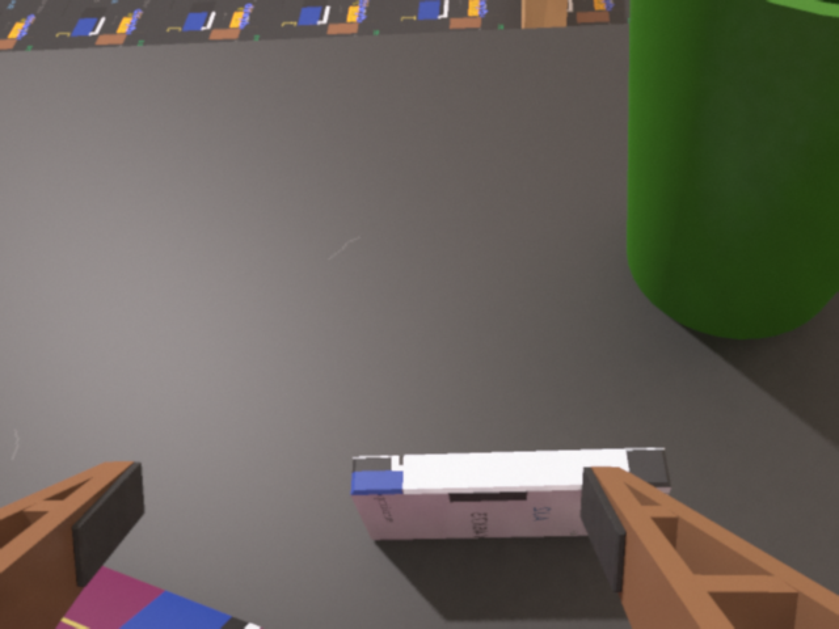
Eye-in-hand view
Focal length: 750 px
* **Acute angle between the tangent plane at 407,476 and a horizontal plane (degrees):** 0
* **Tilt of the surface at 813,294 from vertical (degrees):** 7
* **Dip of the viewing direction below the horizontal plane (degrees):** 55
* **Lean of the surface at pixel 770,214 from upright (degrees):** 7
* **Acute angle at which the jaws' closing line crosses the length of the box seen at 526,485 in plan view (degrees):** 0
